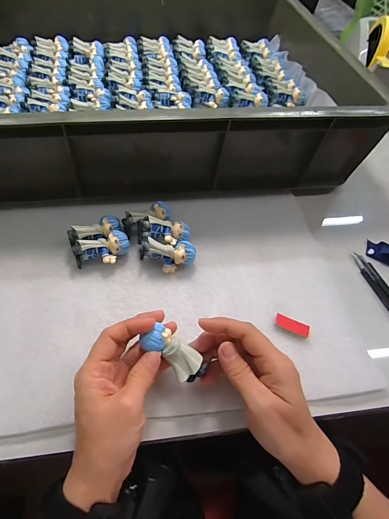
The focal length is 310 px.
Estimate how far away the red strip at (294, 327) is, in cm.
32.0
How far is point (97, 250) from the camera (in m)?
0.337
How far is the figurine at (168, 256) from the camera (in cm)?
35.0
